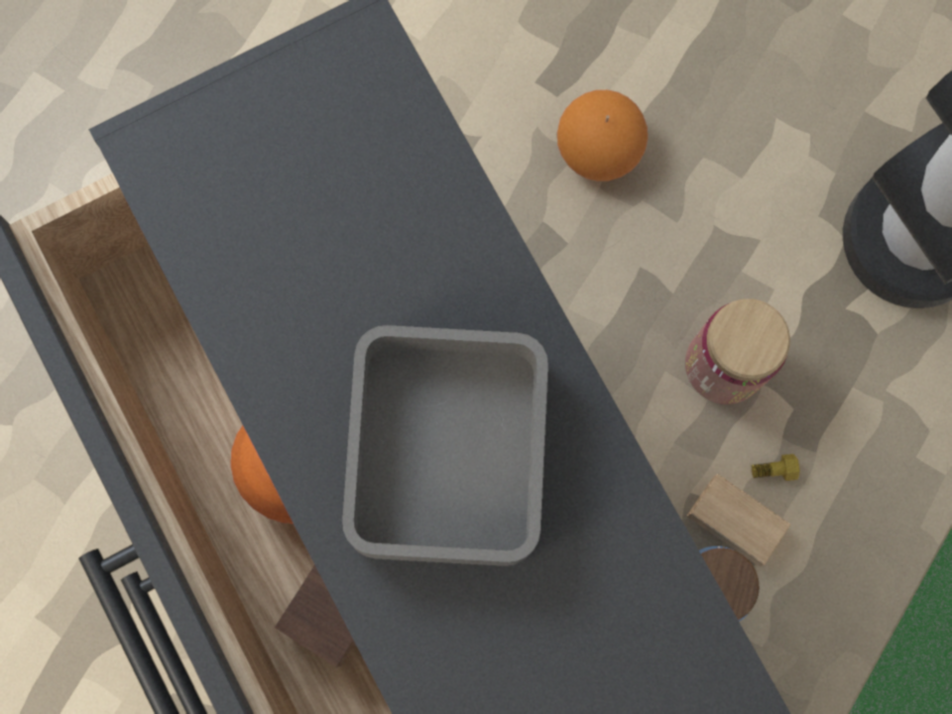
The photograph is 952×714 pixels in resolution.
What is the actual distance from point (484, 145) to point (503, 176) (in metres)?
0.03

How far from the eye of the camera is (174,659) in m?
0.87

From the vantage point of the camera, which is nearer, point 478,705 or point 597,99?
point 478,705

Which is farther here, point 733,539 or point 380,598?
point 733,539

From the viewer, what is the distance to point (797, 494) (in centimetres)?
123.7

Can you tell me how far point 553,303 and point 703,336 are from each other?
0.48 m

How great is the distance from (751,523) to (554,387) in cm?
55.0

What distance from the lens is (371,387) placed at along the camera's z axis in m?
0.70

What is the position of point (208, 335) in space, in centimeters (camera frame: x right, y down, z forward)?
(-12.4, -1.0, 70.5)

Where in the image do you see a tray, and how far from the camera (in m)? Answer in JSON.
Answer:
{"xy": [445, 445], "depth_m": 0.694}

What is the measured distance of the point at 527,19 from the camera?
1.31 metres

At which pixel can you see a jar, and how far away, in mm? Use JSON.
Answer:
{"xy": [738, 351], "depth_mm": 1145}

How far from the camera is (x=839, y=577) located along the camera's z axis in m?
1.23

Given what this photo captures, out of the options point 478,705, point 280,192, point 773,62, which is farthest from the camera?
point 773,62

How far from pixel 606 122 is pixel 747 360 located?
0.23m

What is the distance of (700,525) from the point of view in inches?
48.30

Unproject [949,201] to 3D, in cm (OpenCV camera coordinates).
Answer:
(33.6, -11.0, 107.9)

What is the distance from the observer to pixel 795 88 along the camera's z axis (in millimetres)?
1305

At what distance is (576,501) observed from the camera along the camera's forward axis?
693mm
